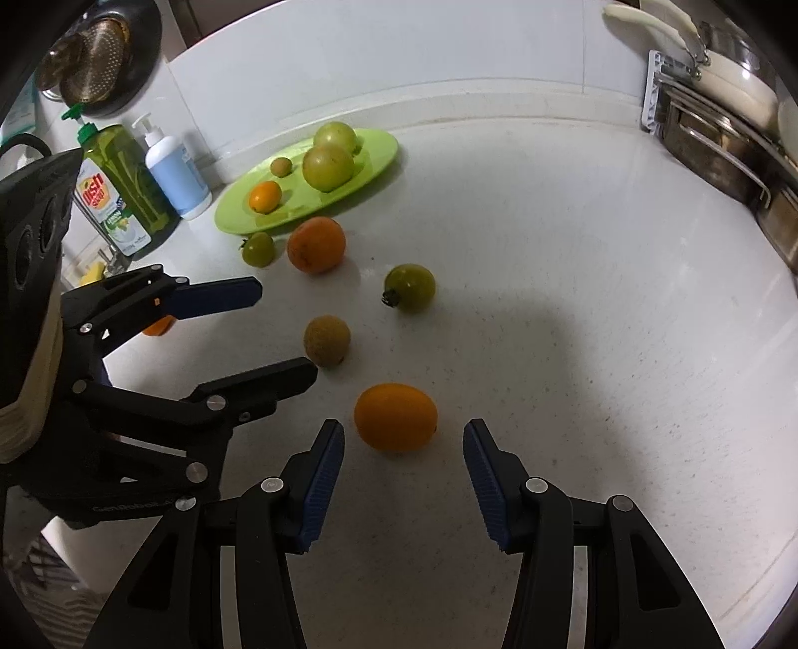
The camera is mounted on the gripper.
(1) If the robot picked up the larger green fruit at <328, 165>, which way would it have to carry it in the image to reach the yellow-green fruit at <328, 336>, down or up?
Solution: Down
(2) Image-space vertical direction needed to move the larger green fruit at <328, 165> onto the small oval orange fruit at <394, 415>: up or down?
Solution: Down
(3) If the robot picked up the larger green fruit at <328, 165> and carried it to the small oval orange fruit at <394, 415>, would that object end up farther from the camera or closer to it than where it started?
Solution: Closer
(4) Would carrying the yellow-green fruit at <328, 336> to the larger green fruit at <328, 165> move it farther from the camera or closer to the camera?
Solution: Farther
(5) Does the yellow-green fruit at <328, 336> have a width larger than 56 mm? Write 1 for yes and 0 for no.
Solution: 0
